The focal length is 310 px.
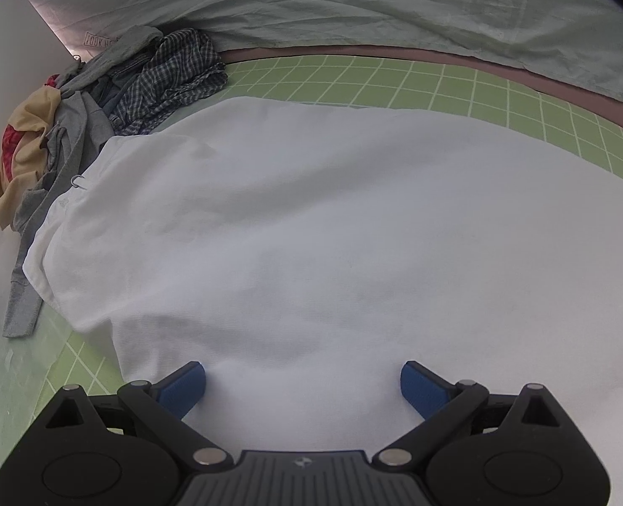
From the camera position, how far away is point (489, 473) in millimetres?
44

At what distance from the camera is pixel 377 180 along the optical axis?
19.8 cm

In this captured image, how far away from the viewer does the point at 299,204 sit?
0.634ft

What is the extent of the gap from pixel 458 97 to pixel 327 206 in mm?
206

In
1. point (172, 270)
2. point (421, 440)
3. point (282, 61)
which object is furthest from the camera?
point (282, 61)

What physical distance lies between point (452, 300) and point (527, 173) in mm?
124

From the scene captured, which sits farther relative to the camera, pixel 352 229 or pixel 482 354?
pixel 352 229

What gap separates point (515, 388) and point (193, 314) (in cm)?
16.7

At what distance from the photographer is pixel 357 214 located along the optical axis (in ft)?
0.61

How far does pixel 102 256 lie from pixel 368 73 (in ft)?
1.09

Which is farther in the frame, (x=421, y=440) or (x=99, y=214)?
(x=99, y=214)

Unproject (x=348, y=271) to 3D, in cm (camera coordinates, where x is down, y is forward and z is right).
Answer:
(1.0, 16.4, 2.0)

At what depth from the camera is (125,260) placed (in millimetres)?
167

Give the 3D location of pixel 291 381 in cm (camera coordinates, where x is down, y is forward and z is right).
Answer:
(6.1, 13.9, -1.0)

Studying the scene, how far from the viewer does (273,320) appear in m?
0.15

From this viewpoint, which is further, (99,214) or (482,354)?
(99,214)

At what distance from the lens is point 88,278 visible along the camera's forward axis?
0.513 ft

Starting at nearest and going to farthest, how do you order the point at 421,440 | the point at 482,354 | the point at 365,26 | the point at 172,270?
the point at 421,440
the point at 482,354
the point at 172,270
the point at 365,26

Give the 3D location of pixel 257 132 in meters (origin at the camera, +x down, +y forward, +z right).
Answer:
(-0.099, 0.239, -0.043)

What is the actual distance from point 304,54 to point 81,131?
1.086 ft

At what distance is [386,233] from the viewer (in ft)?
0.58

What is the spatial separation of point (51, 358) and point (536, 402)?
0.36m

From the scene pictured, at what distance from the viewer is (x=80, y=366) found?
20.2cm
